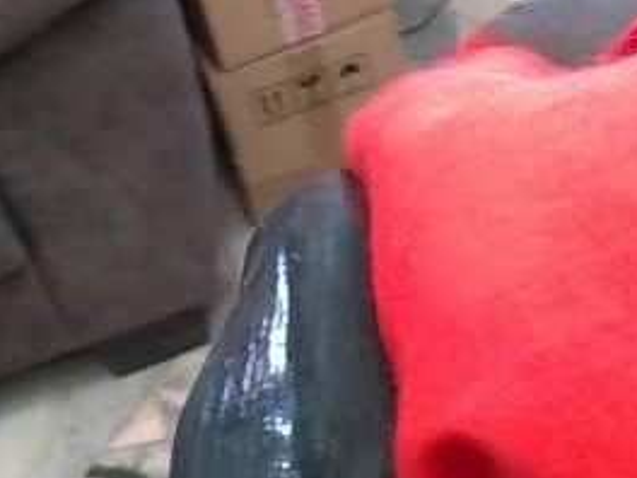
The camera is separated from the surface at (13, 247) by 0.909m.
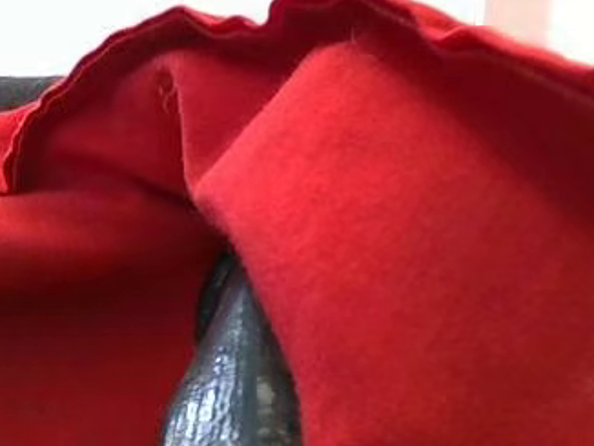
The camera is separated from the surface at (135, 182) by 0.087m.
